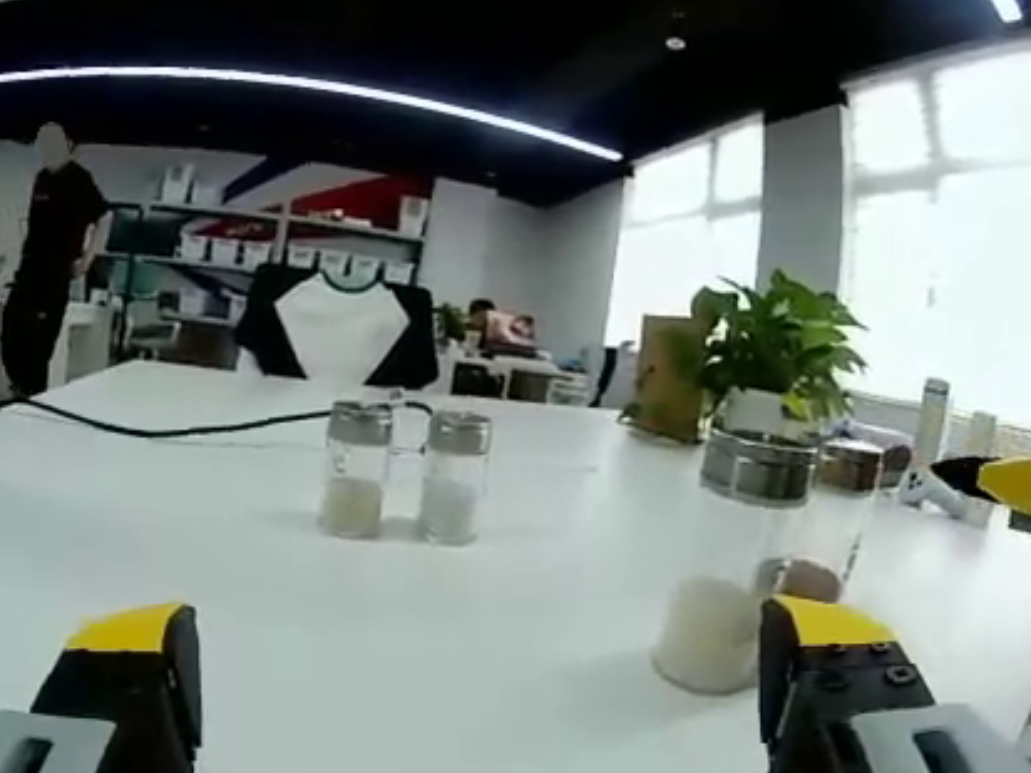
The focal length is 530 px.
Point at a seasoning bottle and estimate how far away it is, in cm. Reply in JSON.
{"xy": [358, 423], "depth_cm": 33.8}
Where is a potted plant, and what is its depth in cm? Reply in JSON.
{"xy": [773, 354], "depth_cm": 84.8}
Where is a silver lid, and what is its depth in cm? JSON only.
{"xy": [761, 471], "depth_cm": 19.6}
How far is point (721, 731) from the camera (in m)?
0.168
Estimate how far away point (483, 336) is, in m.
3.319
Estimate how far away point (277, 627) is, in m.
0.215
